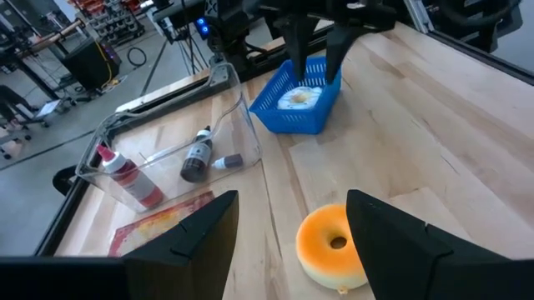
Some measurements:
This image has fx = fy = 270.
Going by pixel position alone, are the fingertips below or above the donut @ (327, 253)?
above
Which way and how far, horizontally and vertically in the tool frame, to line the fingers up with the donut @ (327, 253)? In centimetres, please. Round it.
right 4, down 12
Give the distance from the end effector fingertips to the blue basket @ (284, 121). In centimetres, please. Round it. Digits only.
31
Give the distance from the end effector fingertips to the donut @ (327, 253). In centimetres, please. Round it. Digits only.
16
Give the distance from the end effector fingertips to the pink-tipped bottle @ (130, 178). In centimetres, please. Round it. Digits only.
33
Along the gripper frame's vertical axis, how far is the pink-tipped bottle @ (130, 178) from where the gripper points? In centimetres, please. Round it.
down 11
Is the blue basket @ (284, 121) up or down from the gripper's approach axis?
down
